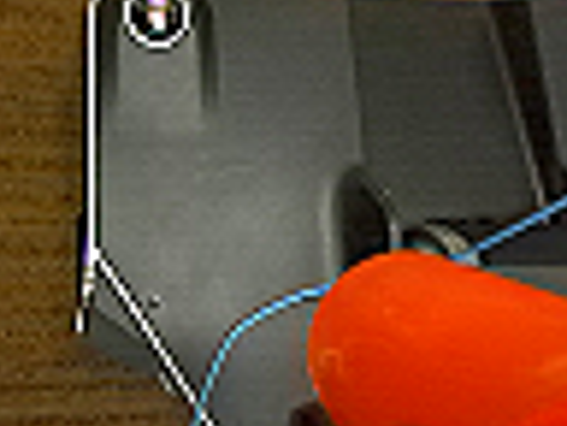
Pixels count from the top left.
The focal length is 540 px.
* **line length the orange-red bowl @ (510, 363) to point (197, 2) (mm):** 412
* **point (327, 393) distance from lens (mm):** 163
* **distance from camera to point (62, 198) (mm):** 641
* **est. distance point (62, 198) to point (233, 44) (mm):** 324
